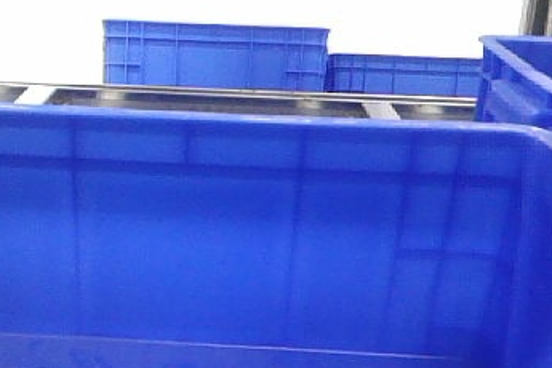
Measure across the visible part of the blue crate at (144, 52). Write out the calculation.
Actual size: about 42.0 cm
Opposite edges: (105, 51), (325, 60)
Size in pixels = sqrt((325 - 105)^2 + (60 - 51)^2) = 220 px
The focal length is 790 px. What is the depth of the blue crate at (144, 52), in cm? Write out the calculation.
Distance = focal length * actual size / size in pixels = 790 * 42.0 / 220 = 150.8 cm
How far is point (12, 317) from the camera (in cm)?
53.2
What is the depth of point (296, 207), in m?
0.488
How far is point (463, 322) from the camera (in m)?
0.514
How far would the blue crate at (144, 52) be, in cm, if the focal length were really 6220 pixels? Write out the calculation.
Distance = focal length * actual size / size in pixels = 6220 * 42.0 / 220 = 1187.5 cm
